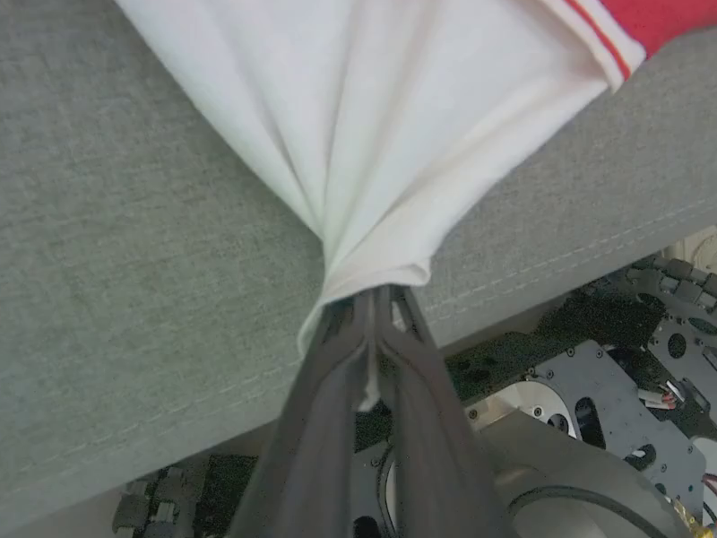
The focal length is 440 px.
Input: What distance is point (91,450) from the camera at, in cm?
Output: 11.3 cm
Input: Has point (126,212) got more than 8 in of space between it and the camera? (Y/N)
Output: N
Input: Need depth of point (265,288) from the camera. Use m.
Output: 0.116 m
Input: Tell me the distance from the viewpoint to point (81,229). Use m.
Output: 0.098 m
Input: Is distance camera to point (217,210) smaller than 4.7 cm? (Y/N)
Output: N
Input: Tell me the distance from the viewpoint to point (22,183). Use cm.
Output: 9.2 cm
